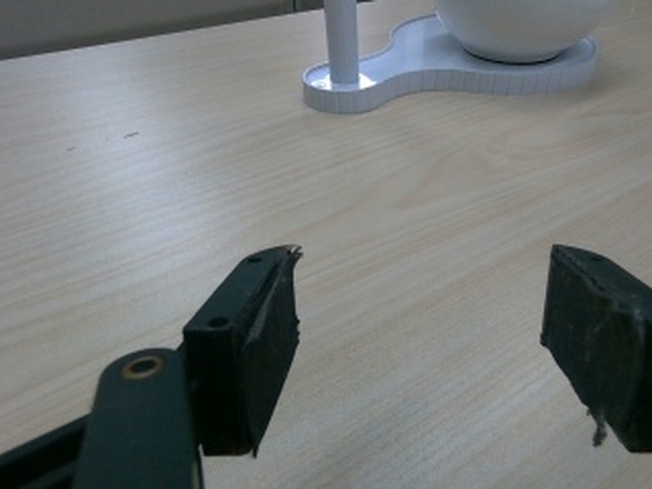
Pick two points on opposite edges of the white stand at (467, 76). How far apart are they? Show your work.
Actual size ~ 16.2 cm
Edge pixels: (328, 54), (555, 91)
Size in pixels = sqrt((555 - 328)**2 + (91 - 54)**2) = 230 px
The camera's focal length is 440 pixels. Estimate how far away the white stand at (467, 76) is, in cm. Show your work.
Distance = focal length * actual size / size in pixels = 440 * 16.2 / 230 = 31.0 cm
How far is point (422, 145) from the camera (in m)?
0.256
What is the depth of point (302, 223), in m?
0.201
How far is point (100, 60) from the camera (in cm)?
36.0
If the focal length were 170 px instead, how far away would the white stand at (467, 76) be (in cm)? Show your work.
Distance = focal length * actual size / size in pixels = 170 * 16.2 / 230 = 12.0 cm
